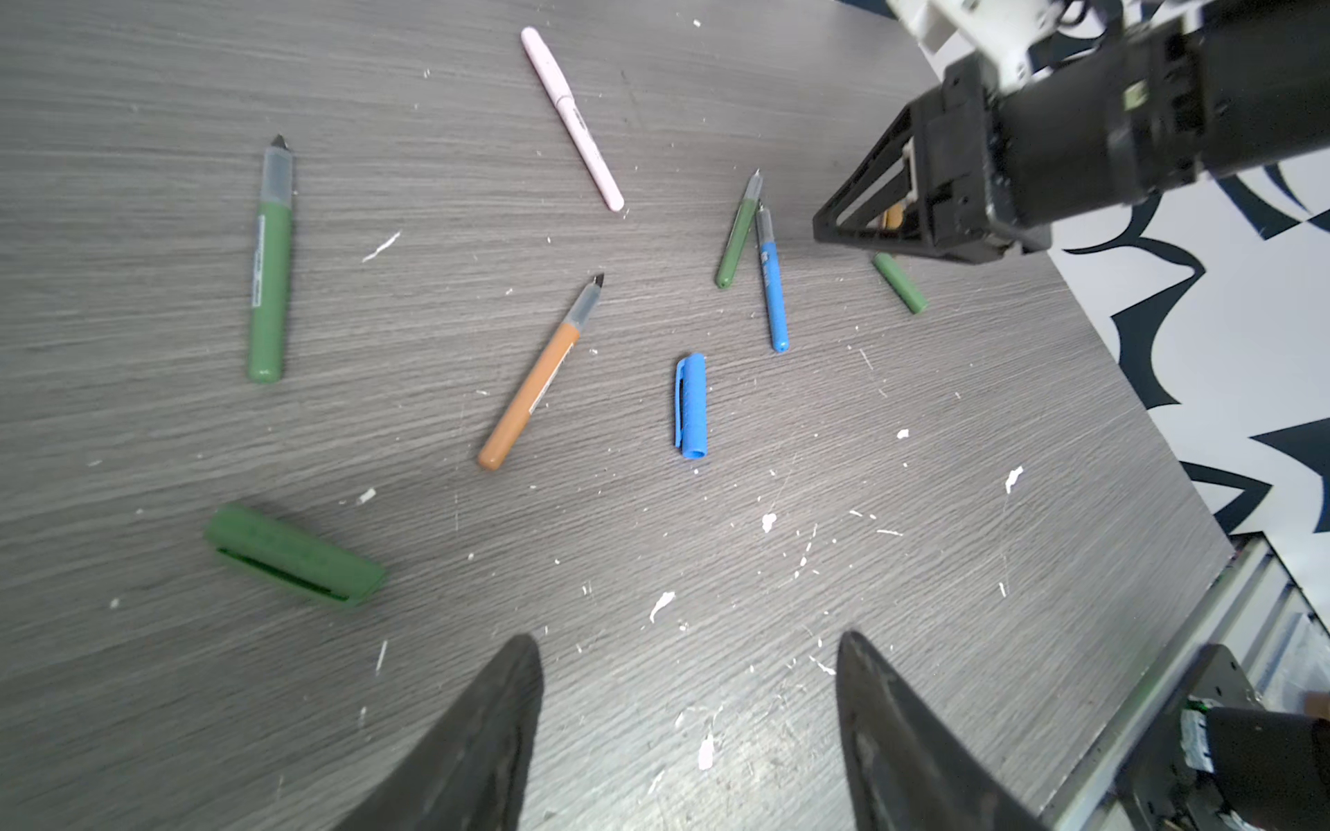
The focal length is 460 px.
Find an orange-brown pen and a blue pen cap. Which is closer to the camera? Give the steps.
Orange-brown pen: at (533, 388), depth ≈ 22.6 cm
Blue pen cap: at (690, 373), depth ≈ 26.5 cm
Depths: 22.6 < 26.5
Closer: orange-brown pen
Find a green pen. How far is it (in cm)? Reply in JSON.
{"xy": [270, 289], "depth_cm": 19.6}
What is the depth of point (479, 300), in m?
0.241
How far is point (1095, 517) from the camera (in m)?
0.390
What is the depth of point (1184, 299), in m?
0.515
